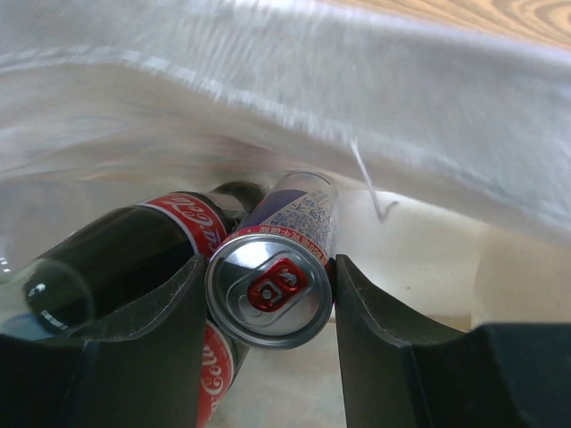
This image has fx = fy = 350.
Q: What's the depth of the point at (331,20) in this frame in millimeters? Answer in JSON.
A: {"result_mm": 269}
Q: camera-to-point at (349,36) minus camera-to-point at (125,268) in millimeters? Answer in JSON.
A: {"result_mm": 137}
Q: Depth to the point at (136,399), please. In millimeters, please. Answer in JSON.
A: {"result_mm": 68}
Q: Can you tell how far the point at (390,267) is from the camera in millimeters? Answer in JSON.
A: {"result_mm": 287}
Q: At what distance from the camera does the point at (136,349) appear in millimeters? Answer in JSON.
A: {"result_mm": 67}
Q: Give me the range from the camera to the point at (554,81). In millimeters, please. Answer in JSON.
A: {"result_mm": 245}
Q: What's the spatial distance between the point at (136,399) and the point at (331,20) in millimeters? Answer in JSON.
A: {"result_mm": 282}
